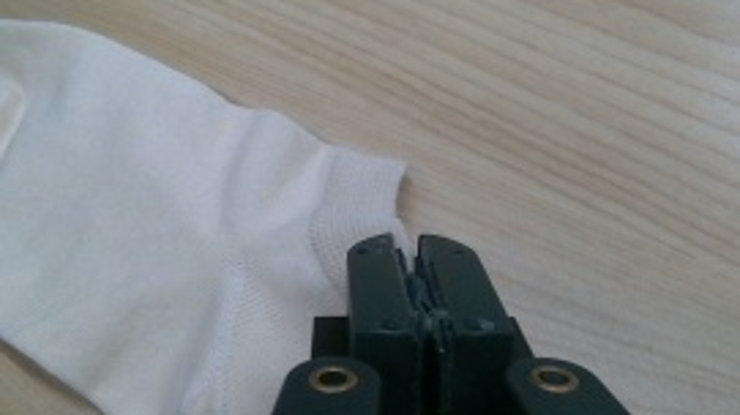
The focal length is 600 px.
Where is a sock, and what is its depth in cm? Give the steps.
Pixel: (124, 214)
Endpoints: (2, 337), (196, 83)
Size in the image = sqrt((196 - 2)**2 + (337 - 83)**2) = 320 px
Actual size ~ 8.1 cm
Depth = focal length * actual size / size in the image = 600 * 8.1 / 320 = 15.2 cm
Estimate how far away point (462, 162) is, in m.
0.151
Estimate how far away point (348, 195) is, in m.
0.132
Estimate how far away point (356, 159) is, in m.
0.147
